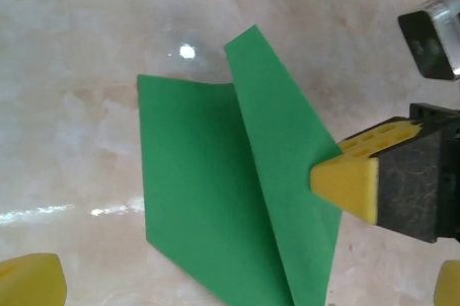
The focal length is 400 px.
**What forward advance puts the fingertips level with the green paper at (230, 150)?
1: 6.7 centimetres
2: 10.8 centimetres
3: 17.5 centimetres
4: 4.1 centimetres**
3

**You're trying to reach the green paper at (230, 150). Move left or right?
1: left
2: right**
1

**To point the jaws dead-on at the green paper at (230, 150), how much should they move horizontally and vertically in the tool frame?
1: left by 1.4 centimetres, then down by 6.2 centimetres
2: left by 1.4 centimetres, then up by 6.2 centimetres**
1

